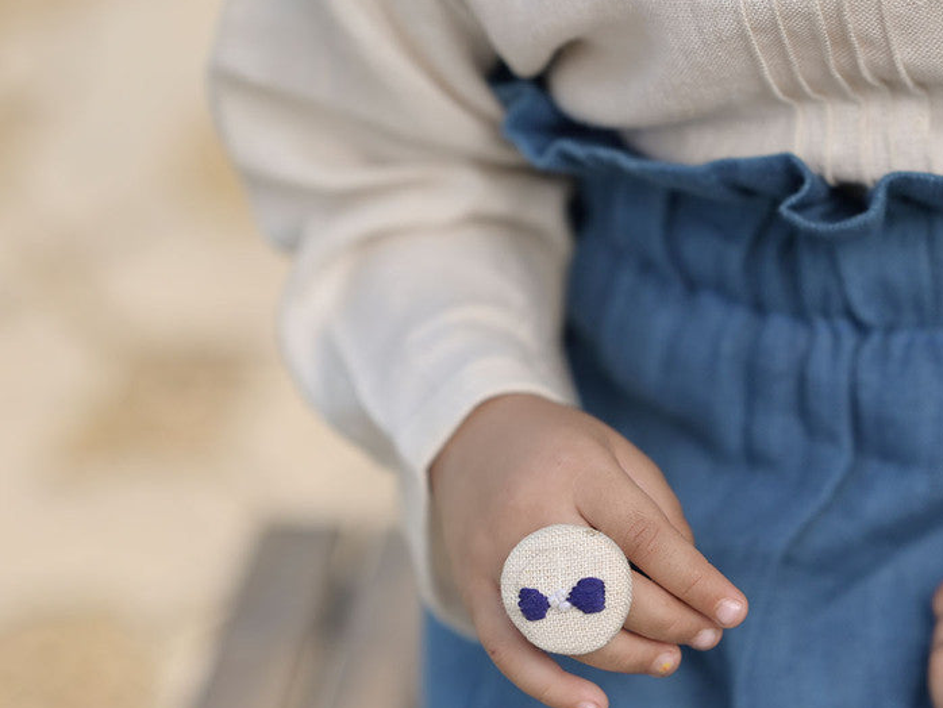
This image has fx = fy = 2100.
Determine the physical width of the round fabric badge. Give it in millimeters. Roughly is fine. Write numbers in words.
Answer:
Thirty-eight millimetres.
